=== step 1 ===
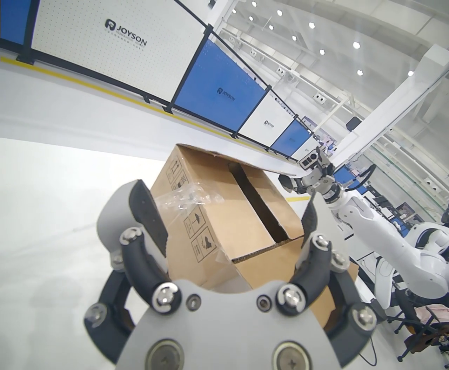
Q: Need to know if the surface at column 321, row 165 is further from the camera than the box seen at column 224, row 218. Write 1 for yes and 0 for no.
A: 1
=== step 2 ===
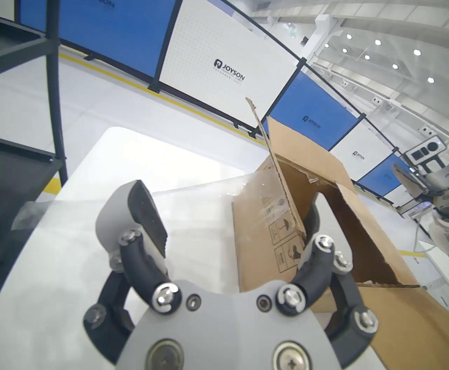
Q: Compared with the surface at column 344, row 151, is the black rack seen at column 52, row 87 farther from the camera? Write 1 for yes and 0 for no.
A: 0
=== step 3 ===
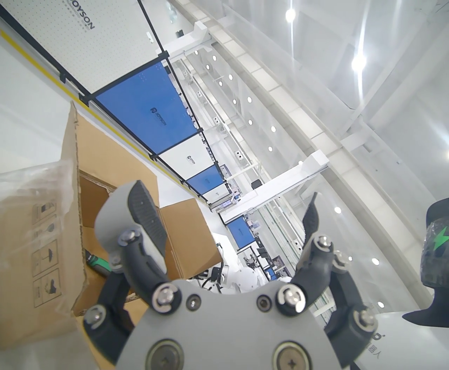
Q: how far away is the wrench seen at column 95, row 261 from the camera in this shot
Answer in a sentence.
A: The wrench seen at column 95, row 261 sits 0.38 m from the camera.
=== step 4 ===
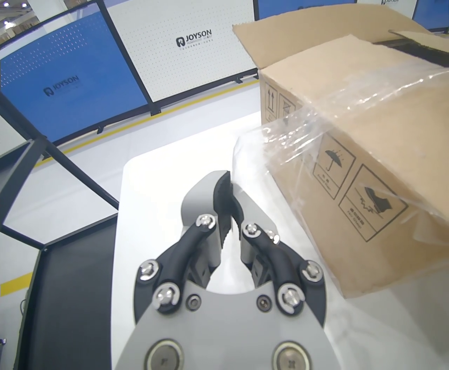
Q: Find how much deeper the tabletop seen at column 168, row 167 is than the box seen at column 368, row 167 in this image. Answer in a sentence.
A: The distance from the camera to the tabletop seen at column 168, row 167 exceeds that to the box seen at column 368, row 167 by 0.27 m.
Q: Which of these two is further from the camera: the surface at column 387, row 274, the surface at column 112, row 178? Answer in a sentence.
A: Ranking the surface at column 387, row 274 and the surface at column 112, row 178 by depth, the farther comes out as the surface at column 112, row 178.
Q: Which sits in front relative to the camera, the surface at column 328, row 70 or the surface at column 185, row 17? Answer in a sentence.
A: Depth-wise, of the surface at column 328, row 70 and the surface at column 185, row 17, the nearer is the surface at column 328, row 70.
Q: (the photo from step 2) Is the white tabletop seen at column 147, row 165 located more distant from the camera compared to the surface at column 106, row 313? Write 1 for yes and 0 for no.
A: 1
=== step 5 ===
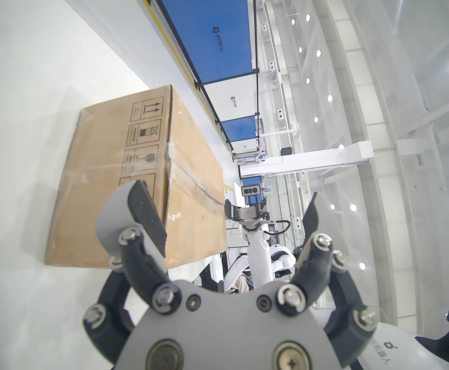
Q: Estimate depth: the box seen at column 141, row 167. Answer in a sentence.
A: The distance from the camera to the box seen at column 141, row 167 is 0.20 m.
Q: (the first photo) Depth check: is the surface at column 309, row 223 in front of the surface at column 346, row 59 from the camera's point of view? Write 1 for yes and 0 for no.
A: 1
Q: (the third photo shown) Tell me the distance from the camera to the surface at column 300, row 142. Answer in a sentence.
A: From the lens, the surface at column 300, row 142 is about 5.75 m away.
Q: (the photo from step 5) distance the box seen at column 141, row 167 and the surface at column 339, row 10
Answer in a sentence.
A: Going straight from the box seen at column 141, row 167 to the surface at column 339, row 10 covers 7.68 m.
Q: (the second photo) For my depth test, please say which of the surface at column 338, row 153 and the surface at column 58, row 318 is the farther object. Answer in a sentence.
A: Out of the surface at column 338, row 153 and the surface at column 58, row 318, the one further from the camera is the surface at column 338, row 153.
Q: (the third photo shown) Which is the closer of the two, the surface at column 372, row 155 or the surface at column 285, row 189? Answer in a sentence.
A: In the comparison between the surface at column 372, row 155 and the surface at column 285, row 189, the closer to the camera is the surface at column 372, row 155.
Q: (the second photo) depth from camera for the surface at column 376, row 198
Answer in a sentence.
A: The depth at the surface at column 376, row 198 is 3.91 m.
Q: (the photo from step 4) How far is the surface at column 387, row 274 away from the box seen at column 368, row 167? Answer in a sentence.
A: Measured point to point, the surface at column 387, row 274 and the box seen at column 368, row 167 are 0.08 m apart.
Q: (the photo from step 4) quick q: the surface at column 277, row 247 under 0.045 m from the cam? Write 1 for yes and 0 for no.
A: 0
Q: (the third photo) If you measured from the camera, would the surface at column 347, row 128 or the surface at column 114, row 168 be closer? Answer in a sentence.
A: Of the surface at column 347, row 128 and the surface at column 114, row 168, the lower depth value goes to the surface at column 114, row 168.
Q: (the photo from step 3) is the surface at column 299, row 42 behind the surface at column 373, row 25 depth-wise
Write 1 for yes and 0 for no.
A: 1
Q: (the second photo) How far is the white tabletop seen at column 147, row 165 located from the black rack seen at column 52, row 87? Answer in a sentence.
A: The direct distance between the white tabletop seen at column 147, row 165 and the black rack seen at column 52, row 87 works out to 0.31 m.
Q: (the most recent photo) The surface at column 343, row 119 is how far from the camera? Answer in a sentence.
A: From where the picture was taken, the surface at column 343, row 119 is about 5.14 m away.
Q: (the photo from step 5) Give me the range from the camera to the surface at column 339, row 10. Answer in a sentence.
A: The camera sees the surface at column 339, row 10 at a depth of 4.50 m.
